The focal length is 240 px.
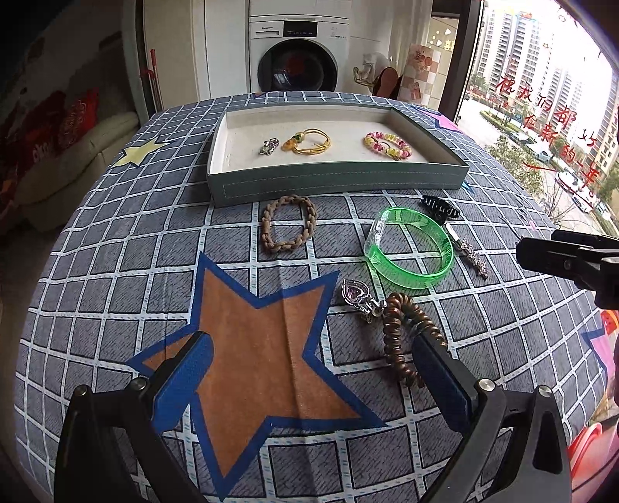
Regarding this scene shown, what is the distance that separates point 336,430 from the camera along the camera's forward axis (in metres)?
0.107

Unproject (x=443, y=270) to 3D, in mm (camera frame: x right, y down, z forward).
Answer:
(96, 4, 156)

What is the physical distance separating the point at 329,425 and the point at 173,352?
4.05 inches

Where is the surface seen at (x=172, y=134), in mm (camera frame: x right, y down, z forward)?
(-252, -235, 329)

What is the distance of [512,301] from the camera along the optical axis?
0.520 feet

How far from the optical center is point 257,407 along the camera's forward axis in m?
0.112

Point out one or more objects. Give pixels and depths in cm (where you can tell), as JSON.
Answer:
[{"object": "green bangle", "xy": [410, 247]}, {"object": "heart pendant", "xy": [356, 292], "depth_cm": 15.6}, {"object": "grey-green tray", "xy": [336, 182], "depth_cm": 21.3}, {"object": "washing machine", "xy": [298, 54]}, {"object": "brown spiral hair tie", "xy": [402, 336]}, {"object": "yellow cord bracelet", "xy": [309, 141]}]

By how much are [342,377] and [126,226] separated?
0.242m

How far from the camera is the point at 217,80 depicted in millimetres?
1064

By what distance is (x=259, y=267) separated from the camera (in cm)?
16.9

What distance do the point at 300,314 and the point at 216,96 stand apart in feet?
5.275

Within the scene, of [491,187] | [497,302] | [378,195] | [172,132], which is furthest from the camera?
[172,132]

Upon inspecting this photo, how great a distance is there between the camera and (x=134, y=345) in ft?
0.406

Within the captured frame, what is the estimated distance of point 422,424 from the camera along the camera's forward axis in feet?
0.354

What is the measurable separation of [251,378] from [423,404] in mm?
104

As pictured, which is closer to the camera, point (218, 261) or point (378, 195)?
point (218, 261)

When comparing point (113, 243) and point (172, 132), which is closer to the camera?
point (113, 243)

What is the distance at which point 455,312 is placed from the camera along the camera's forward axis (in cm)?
15.2
